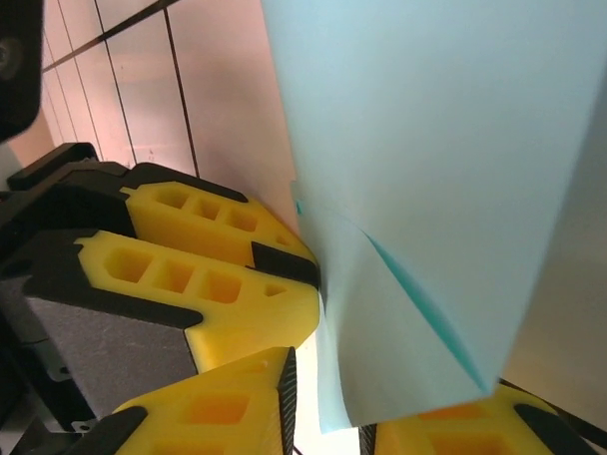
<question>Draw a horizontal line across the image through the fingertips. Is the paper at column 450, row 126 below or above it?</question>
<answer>Above.</answer>
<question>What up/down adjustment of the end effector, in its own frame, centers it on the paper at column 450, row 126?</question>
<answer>Up by 55 millimeters.</answer>
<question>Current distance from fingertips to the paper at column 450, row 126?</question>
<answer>60 millimeters.</answer>
